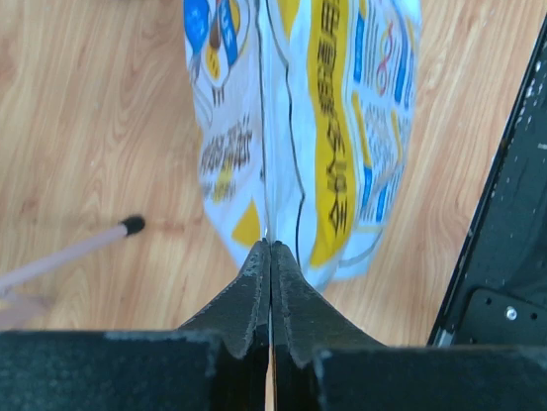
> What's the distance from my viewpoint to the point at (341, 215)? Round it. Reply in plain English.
Along the camera's viewing axis, the point at (341, 215) is 19cm out.
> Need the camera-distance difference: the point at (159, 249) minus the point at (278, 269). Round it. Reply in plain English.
The front-to-back separation from the point at (278, 269) back to the point at (159, 249) is 35cm.
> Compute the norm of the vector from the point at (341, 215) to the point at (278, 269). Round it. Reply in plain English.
The real-world distance between the point at (341, 215) and the point at (278, 269) is approximately 8cm.
